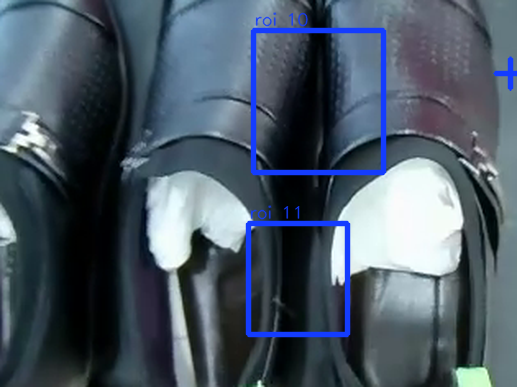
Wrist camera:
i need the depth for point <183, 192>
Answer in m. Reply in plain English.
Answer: Roughly 0.253 meters.
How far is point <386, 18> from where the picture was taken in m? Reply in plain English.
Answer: 0.257 meters, roughly.
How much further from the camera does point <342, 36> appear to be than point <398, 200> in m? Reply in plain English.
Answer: Just about 0.041 meters.
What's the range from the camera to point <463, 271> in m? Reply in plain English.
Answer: 0.225 meters from the camera.
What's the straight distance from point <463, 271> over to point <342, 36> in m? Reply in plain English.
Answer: That's roughly 0.119 meters.
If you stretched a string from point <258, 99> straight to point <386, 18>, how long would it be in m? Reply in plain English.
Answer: Approximately 0.069 meters.
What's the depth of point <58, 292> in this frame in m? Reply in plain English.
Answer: Approximately 0.274 meters.
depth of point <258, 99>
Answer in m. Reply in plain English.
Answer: Roughly 0.249 meters from the viewpoint.
